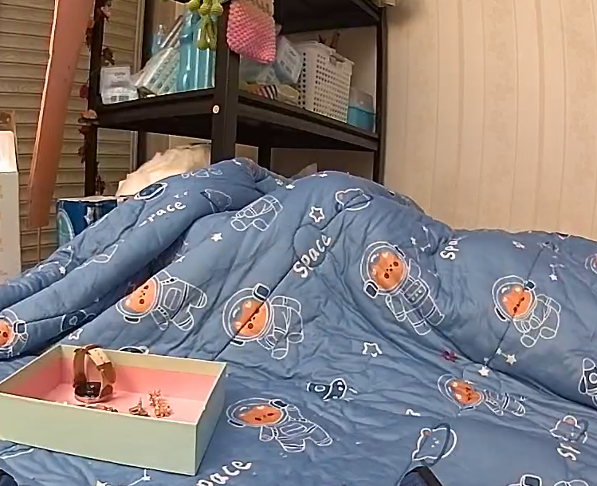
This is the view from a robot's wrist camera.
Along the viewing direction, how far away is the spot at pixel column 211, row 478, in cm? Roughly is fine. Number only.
36

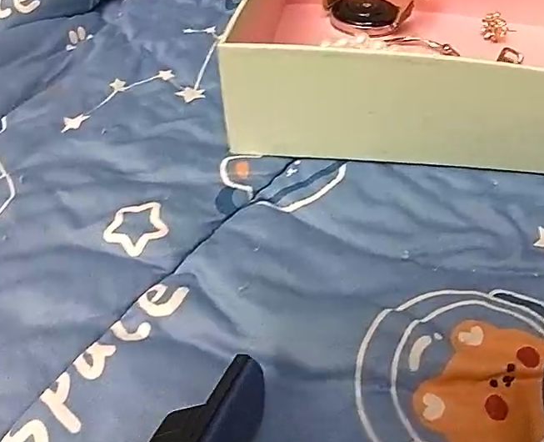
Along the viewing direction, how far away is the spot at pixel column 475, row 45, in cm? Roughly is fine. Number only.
26

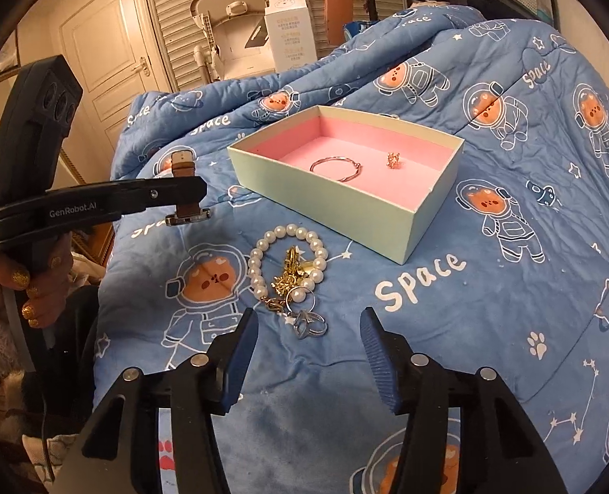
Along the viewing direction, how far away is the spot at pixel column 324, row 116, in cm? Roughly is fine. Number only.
30

